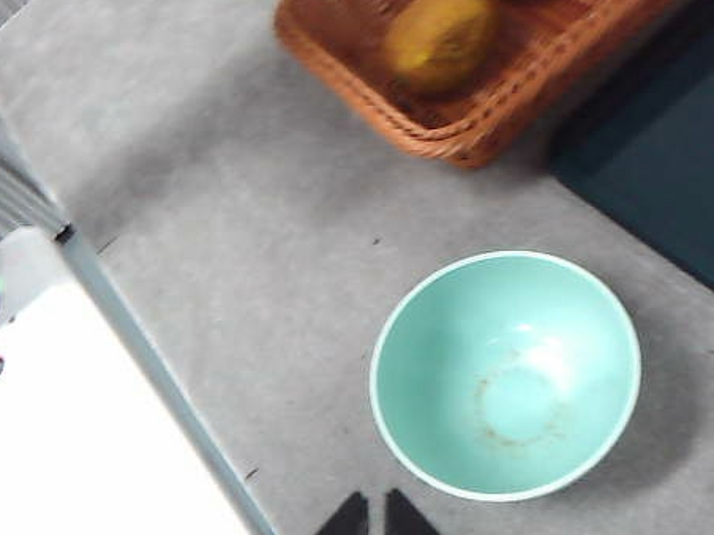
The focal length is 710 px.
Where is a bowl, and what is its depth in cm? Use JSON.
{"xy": [506, 371], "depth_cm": 37.4}
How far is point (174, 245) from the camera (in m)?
0.496
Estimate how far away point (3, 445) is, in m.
0.474
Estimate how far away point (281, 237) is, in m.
0.465
